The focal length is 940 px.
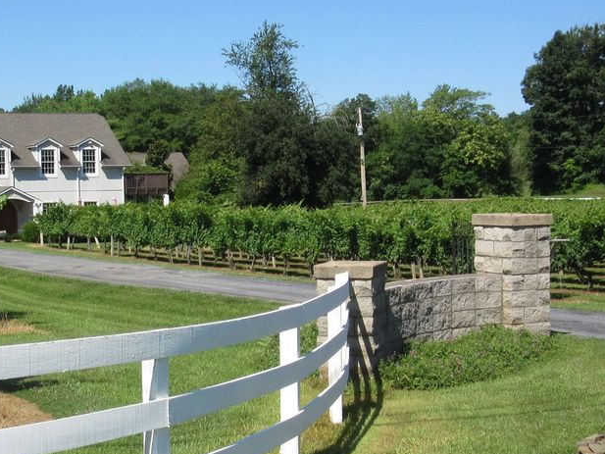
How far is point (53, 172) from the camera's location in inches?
2039

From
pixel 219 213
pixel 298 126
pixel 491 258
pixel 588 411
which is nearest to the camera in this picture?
pixel 588 411

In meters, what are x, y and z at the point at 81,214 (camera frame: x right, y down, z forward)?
(-9.68, -0.56, 41.19)

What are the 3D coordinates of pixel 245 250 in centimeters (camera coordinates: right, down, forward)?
(-182, 75, 2994)

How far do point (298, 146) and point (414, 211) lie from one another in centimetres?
2241

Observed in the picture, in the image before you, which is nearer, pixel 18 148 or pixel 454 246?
pixel 454 246

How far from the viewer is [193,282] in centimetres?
2600

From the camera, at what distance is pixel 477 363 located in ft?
31.5

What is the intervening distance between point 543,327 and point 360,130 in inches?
1464

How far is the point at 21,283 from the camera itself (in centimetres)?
2565

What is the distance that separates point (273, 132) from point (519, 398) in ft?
129

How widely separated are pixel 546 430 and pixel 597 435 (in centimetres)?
85

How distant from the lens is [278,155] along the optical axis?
46943mm

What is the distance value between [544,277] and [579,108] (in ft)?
226

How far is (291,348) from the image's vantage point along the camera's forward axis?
5.88 m

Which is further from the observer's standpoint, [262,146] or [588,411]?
[262,146]

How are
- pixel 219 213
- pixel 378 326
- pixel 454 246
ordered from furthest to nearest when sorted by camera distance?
pixel 219 213, pixel 454 246, pixel 378 326

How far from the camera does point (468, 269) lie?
17793 mm

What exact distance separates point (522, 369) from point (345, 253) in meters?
16.6

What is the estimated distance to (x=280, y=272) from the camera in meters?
29.4

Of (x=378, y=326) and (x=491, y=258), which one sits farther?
(x=491, y=258)

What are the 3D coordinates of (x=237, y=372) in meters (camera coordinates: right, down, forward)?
(-0.71, 1.60, 10.33)

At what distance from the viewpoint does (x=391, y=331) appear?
9458mm
